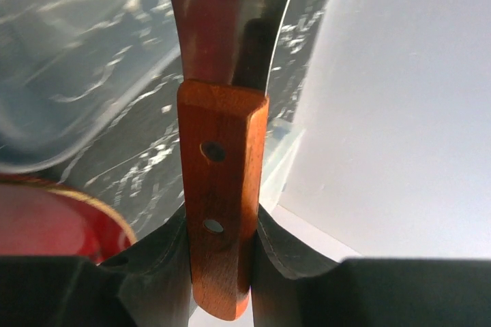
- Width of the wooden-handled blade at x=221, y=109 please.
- 0.9 inches
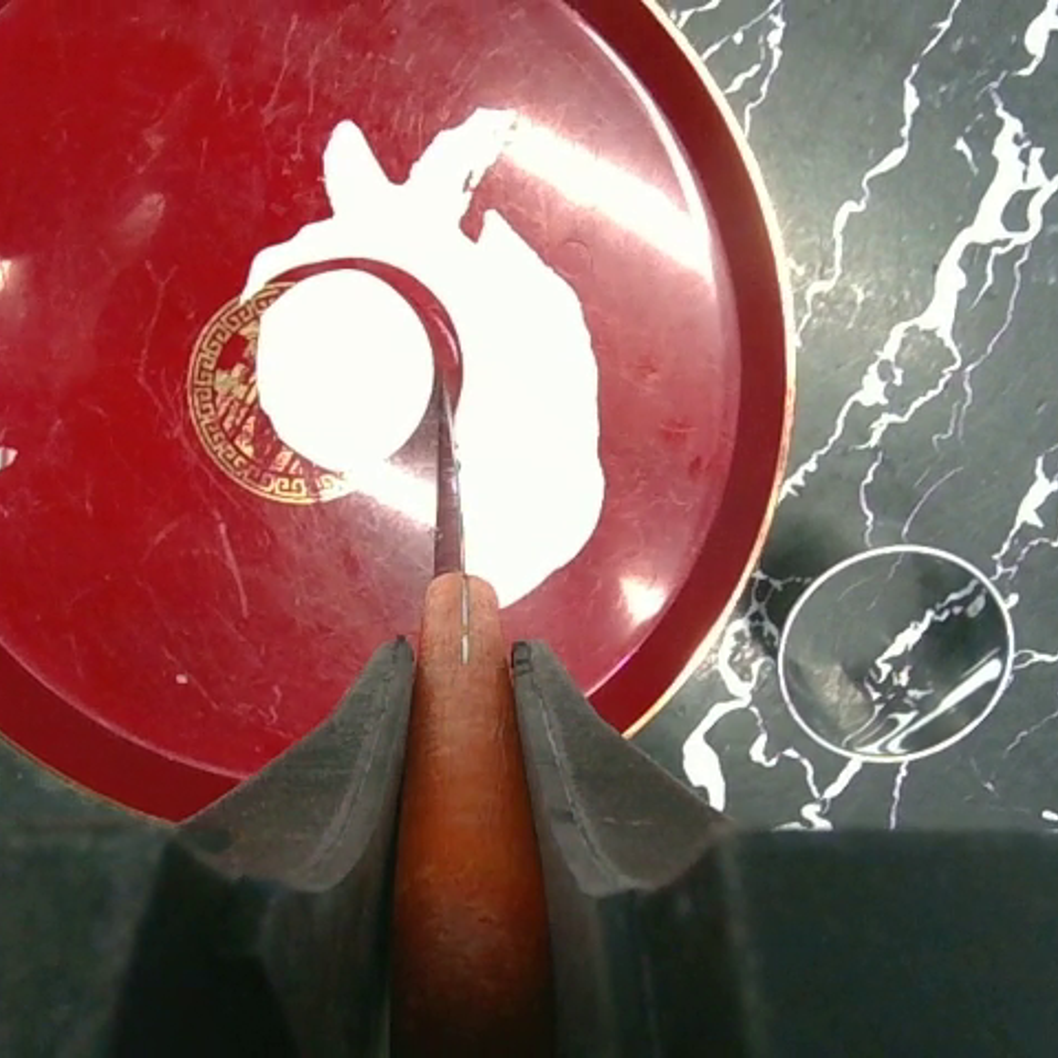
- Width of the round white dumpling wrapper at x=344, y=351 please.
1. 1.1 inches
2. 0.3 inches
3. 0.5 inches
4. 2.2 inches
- 4
